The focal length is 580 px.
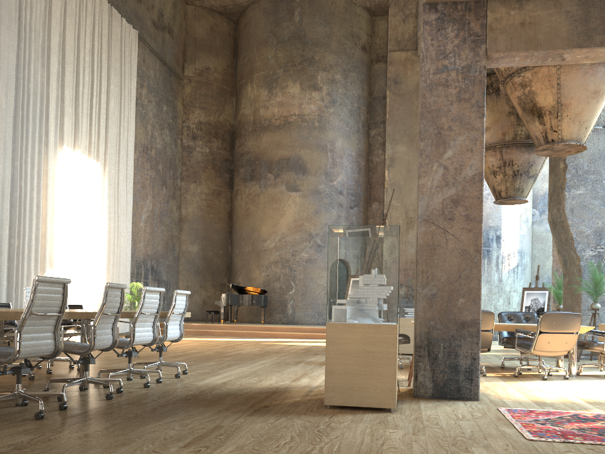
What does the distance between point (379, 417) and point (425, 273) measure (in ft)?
5.70

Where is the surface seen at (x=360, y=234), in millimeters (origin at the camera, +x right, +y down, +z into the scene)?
(4242, 596, 43194)

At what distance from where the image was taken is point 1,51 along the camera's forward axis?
11644 millimetres

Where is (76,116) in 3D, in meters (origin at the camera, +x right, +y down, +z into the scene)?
(-5.31, -2.56, 14.16)

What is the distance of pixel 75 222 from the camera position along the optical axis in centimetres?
1382

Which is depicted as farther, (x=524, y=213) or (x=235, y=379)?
(x=524, y=213)

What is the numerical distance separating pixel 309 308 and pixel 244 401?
1446 centimetres

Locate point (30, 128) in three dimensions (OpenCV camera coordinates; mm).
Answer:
(-5617, -2002, 12364)

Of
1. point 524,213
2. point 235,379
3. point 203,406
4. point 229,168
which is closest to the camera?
point 203,406

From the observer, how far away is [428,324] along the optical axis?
18.4 feet

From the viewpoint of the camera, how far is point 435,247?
18.7 ft

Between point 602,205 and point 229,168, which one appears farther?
point 229,168

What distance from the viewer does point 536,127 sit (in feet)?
33.4

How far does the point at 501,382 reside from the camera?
7.00 m

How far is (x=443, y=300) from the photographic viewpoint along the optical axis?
18.4 feet

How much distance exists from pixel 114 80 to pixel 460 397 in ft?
44.5

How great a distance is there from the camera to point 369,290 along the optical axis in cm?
3043

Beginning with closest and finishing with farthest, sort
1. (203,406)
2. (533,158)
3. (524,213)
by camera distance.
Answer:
(203,406)
(533,158)
(524,213)

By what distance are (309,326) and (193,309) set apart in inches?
193

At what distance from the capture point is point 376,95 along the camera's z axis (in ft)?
72.1

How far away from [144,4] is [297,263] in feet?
30.0

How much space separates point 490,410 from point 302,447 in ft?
7.35
